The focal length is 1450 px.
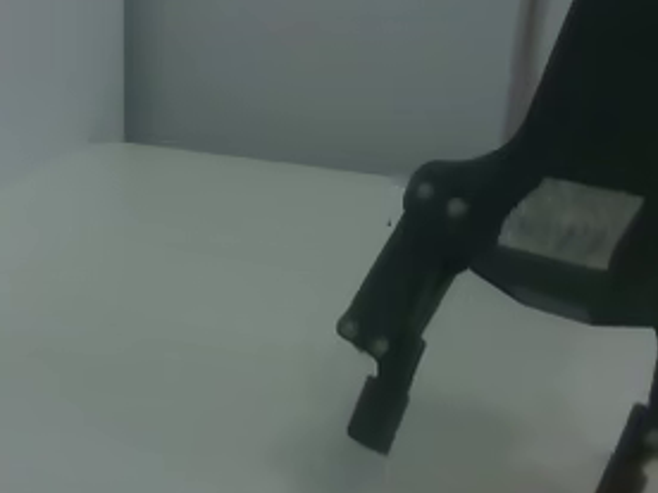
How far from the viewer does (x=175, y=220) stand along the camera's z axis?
2.496 feet

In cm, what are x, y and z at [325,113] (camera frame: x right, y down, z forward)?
(-0.3, -8.1, 89.7)

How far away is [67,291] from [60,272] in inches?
1.08

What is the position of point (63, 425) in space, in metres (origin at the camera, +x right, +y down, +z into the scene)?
(-0.094, 0.063, 0.507)

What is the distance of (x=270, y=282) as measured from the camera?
671mm

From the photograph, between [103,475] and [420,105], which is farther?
[420,105]

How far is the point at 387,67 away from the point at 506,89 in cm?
7.1

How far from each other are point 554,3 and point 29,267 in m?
0.340

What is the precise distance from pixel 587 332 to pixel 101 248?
0.233 meters

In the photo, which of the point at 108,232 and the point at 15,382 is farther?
the point at 108,232

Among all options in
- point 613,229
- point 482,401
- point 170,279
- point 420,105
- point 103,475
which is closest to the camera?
point 613,229

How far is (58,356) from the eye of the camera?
0.568m

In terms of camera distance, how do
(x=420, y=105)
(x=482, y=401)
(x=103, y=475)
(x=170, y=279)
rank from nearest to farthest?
(x=103, y=475), (x=482, y=401), (x=170, y=279), (x=420, y=105)

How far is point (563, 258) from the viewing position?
0.381 meters

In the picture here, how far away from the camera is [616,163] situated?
0.382 m

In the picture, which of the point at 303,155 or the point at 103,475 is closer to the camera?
the point at 103,475

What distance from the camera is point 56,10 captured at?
32.79 inches

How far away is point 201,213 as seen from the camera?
0.778m

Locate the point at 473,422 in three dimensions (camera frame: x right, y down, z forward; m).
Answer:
(0.052, 0.064, 0.533)

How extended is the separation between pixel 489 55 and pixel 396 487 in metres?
0.426

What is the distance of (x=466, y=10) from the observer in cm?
85.3

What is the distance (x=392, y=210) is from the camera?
796mm

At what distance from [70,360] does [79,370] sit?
12mm
